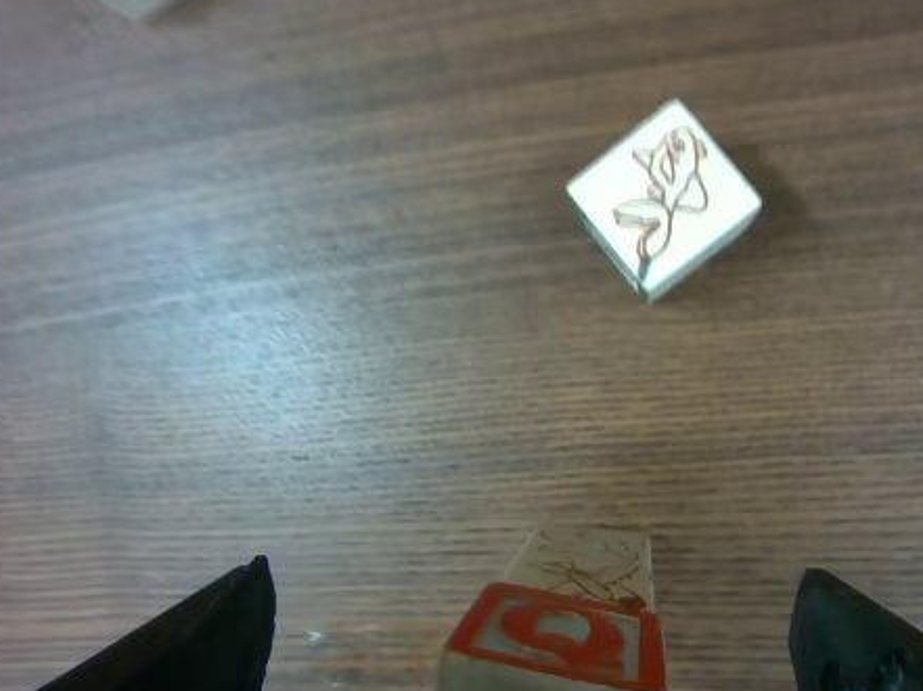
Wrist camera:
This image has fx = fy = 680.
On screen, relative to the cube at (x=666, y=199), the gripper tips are lower.
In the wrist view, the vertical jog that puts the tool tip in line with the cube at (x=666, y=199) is 1.6 inches up.
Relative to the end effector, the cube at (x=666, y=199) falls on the right.
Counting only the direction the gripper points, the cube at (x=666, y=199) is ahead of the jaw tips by 2.9 inches.
